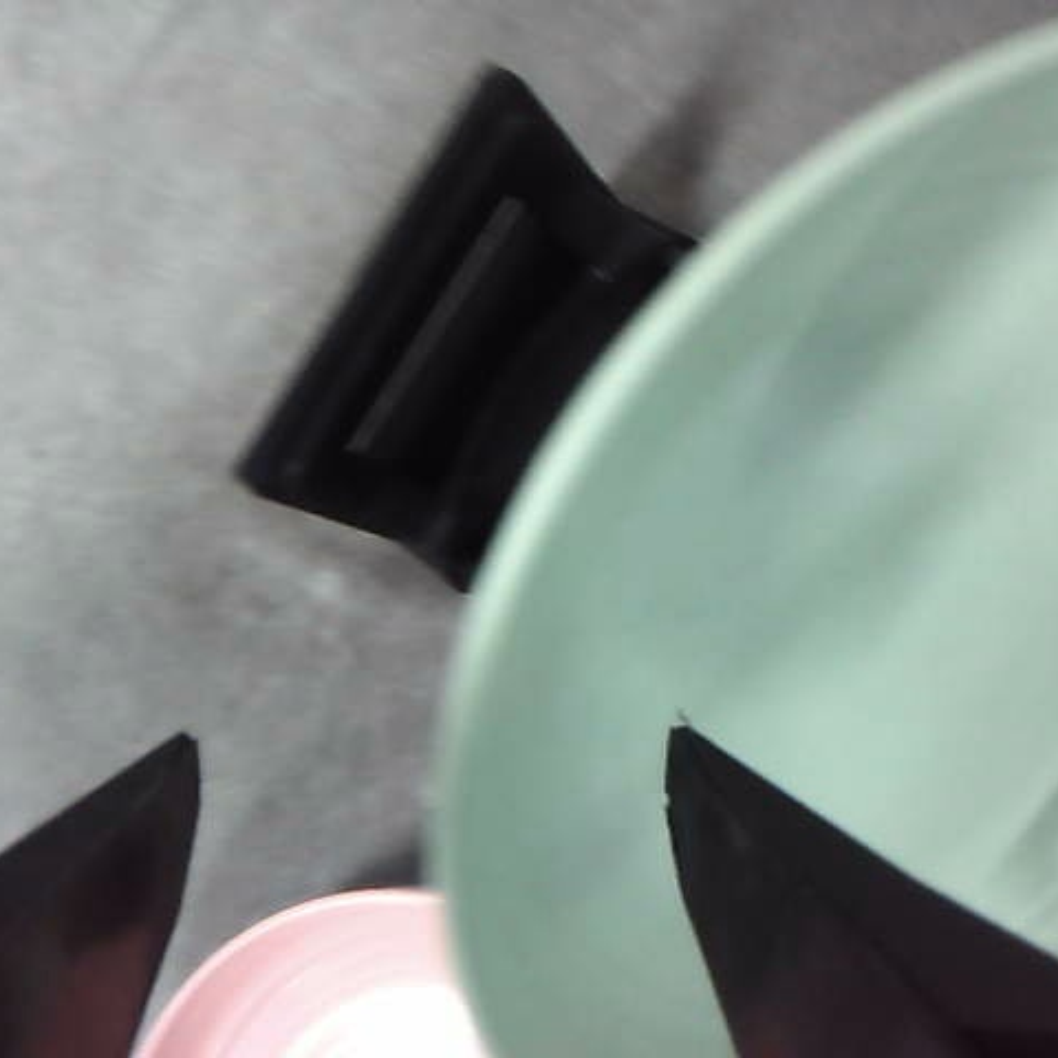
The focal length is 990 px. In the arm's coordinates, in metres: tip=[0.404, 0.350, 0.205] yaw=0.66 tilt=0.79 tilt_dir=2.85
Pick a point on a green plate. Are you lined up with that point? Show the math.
Green plate: pixel (805, 554)
Where the gripper would land, going straight down: (493, 766)
Gap right in the image ≈ 0.037 m
Gap up in the image ≈ 0.033 m
Image right, in the arm's axes = (cos(yaw), sin(yaw)) = (cos(0.66), sin(0.66)) = (0.790, 0.613)
Image up, in the arm's axes = (-sin(yaw), cos(yaw)) = (-0.613, 0.790)
Move = gap right × image right + gap up × image up = 0.037 × (0.790, 0.613) + 0.033 × (-0.613, 0.790) = (0.009, 0.049) m
New position = tip + move = (0.404, 0.350) + (0.009, 0.049) = (0.413, 0.399) m
Length of the move = √(0.009² + 0.049²) = 0.050 m
Lined up (within 0.02 m)? 0.050 ≥ 0.02, so no
